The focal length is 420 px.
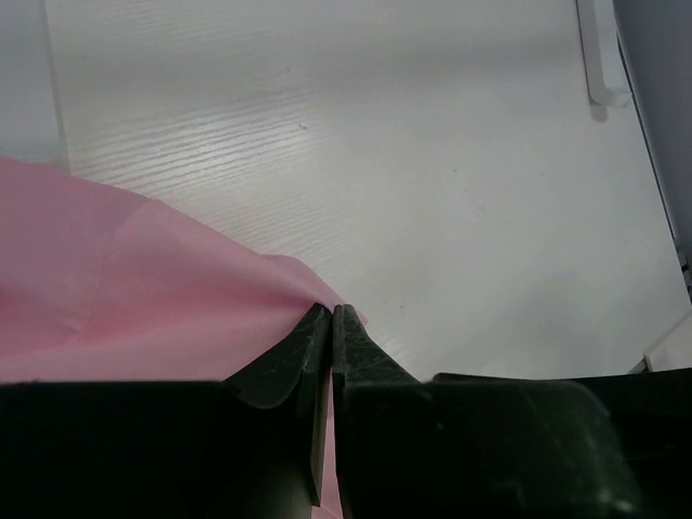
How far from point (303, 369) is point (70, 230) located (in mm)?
215

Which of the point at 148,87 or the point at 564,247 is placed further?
the point at 564,247

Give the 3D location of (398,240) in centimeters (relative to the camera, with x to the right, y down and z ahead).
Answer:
(3.9, -2.0, 33.9)

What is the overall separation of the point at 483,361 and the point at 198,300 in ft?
0.810

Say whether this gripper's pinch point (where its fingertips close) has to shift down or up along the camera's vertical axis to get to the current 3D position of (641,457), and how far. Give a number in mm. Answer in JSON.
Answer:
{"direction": "down", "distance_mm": 50}

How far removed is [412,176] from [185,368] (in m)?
0.223

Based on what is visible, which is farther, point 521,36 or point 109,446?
point 521,36

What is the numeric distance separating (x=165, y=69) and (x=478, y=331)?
0.311 m

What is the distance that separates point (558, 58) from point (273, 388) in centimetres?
49.9

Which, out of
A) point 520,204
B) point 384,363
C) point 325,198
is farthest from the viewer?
point 520,204

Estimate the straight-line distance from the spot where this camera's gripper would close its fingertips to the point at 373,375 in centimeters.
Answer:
6.8

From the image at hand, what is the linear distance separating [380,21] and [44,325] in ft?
1.057

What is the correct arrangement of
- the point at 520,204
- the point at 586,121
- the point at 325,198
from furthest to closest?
the point at 586,121
the point at 520,204
the point at 325,198

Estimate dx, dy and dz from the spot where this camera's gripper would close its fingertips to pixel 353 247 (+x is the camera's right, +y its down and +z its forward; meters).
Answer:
(0.009, -0.030, 0.170)

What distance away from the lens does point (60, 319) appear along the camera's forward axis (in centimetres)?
23.0

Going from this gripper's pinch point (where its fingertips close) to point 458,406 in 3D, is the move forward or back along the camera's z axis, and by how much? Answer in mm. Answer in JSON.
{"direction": "back", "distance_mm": 117}

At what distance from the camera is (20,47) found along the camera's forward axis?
0.714 feet

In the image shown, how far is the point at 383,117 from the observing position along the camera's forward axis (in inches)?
13.35

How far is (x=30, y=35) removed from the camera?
0.220 m

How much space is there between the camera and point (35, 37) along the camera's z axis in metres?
0.221

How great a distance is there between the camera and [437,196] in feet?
1.179

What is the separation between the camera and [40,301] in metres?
0.226

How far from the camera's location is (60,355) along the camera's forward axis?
0.760ft

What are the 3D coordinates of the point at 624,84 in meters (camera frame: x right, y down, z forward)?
(0.300, -0.197, 0.455)

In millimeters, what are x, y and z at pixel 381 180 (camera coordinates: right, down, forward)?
(25, -68, 334)

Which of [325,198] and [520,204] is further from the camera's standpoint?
[520,204]

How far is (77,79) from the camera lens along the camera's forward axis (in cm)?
24.3
